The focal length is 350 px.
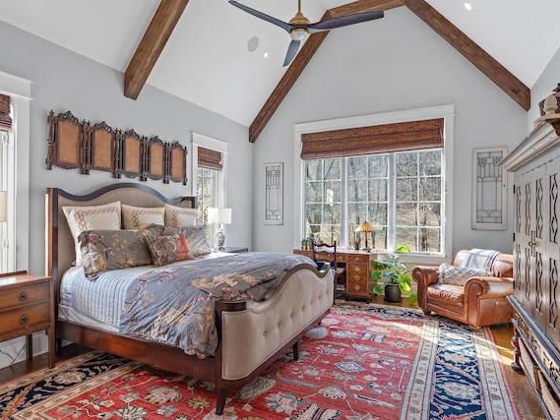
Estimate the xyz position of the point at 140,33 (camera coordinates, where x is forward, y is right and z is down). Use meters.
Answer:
(3.86, -1.55, -1.95)

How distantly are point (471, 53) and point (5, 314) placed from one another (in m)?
5.76

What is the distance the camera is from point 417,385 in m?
2.65

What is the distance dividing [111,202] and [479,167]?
4.72m

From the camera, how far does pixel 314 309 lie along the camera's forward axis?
338 cm

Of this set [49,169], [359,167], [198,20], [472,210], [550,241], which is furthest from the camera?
[359,167]

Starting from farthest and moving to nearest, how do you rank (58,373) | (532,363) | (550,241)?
(58,373) → (532,363) → (550,241)

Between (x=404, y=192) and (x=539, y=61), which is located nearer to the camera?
(x=539, y=61)

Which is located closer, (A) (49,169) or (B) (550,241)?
(B) (550,241)

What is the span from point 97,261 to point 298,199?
3798 mm

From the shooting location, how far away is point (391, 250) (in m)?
5.50

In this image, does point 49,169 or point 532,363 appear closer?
point 532,363

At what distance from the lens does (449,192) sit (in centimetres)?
504

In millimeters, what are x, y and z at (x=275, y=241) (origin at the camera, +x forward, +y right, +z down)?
(6402, -92, 573)

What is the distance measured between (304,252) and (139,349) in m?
3.25

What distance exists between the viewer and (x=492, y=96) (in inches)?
189

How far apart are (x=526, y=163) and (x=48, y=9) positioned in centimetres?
411

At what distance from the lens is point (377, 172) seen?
18.6ft

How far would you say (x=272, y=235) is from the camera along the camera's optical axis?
6.43 metres

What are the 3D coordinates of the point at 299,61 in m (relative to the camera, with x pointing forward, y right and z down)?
(5.90, 0.33, -2.48)

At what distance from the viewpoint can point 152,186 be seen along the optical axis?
4485 millimetres

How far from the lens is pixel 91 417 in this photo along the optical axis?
2.16 meters

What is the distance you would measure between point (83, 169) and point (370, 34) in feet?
14.9
